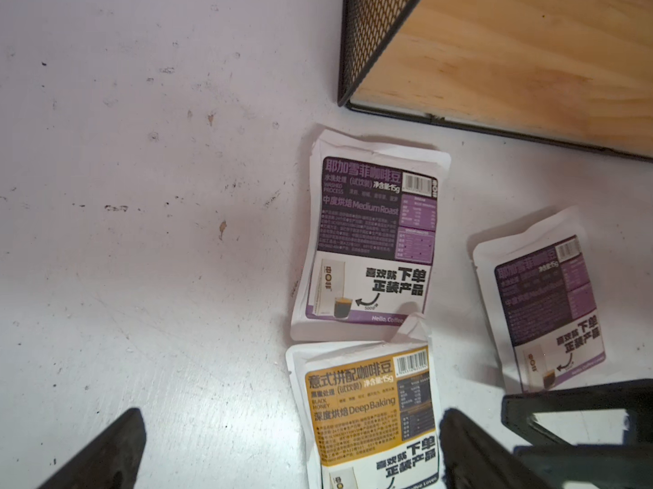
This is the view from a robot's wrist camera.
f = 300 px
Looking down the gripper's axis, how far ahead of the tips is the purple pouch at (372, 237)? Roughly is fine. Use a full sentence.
The approach depth from the fingertips to the purple pouch at (372, 237) is about 11 cm.
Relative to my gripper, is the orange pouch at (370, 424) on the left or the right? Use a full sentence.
Relative to my fingers, the orange pouch at (370, 424) is on my right.
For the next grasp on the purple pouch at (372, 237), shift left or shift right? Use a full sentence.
Relative to my fingers, the purple pouch at (372, 237) is on my right.
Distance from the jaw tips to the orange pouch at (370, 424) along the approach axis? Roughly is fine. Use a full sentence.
The remaining forward travel before the fingers are even with the orange pouch at (370, 424) is 6 cm.
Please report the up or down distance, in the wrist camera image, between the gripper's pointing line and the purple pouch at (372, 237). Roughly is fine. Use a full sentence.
Viewed through the wrist-mounted camera, the purple pouch at (372, 237) is displaced vertically from the gripper's boresight by 1 cm up.
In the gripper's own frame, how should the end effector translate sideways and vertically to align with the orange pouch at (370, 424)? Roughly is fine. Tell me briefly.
Move the gripper 5 cm right and 8 cm down.
